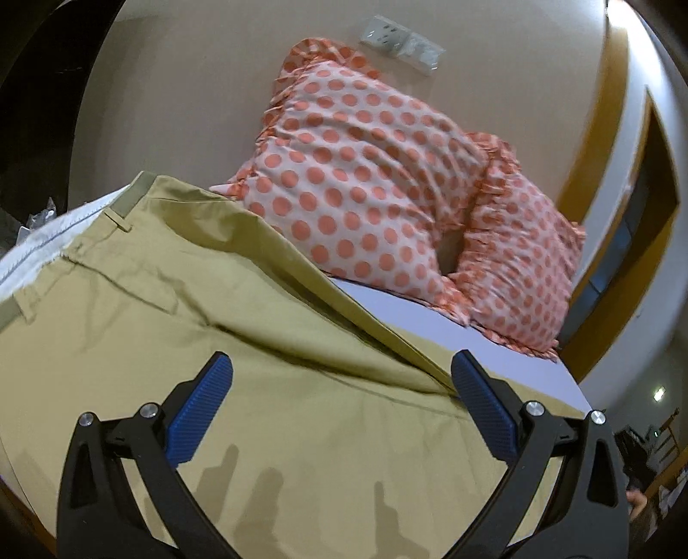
Question: What's the distance to the waistband at (129, 202) from the camera position in meters?
Answer: Its depth is about 0.273 m.

Question: Report the depth value at pixel (520, 359). In meters, please.
Answer: 0.474 m from the camera.

Question: Of pixel (403, 274) and pixel (185, 234), which is a longer way from the camera?
Answer: I think pixel (403, 274).

Question: What's the camera depth reading for pixel (241, 351) in meters?
Answer: 0.209 m, roughly.

Question: distance from pixel (185, 234) to pixel (520, 359) in meters?
Answer: ~0.669 m

Question: Give me the depth of pixel (403, 350). In meters, please.
Answer: 0.276 m, roughly.

